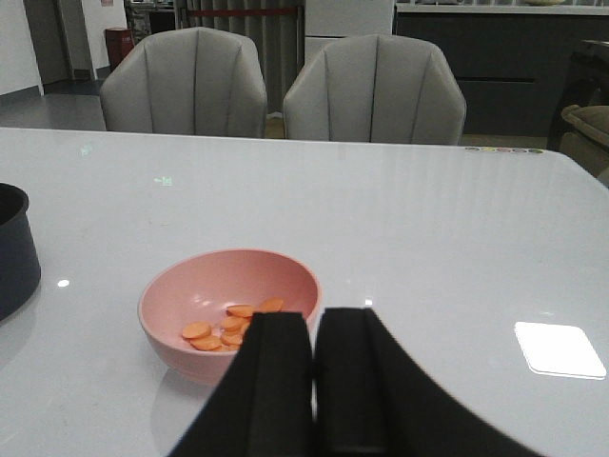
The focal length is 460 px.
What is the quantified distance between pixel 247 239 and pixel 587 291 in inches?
14.17

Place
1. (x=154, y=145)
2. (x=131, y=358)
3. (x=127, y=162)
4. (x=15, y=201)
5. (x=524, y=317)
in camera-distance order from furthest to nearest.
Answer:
1. (x=154, y=145)
2. (x=127, y=162)
3. (x=15, y=201)
4. (x=524, y=317)
5. (x=131, y=358)

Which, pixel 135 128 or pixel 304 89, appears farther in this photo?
pixel 135 128

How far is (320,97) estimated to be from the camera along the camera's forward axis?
3.960 feet

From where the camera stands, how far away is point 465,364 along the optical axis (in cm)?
36.8

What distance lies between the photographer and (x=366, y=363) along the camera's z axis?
0.096m

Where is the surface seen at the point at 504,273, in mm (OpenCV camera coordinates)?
(204, 57, 486)

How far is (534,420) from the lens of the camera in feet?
1.050

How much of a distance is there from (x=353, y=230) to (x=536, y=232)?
220 mm

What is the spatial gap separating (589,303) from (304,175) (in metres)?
0.433

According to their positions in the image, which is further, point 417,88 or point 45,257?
point 417,88

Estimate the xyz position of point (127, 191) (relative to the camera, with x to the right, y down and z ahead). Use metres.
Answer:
(-0.265, -0.039, 0.687)

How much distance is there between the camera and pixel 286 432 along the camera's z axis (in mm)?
75

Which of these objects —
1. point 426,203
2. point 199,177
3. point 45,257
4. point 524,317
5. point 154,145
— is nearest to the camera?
point 524,317

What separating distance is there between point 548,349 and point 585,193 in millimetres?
384

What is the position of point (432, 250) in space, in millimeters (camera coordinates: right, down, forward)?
(141, 37, 529)

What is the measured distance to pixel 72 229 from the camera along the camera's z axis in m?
0.576

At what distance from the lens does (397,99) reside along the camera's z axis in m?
1.213

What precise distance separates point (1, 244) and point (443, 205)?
0.510 meters

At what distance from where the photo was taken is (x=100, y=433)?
1.019 ft

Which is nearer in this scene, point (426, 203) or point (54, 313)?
point (54, 313)

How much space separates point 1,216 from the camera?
19.78 inches

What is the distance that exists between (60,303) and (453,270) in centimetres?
38.9
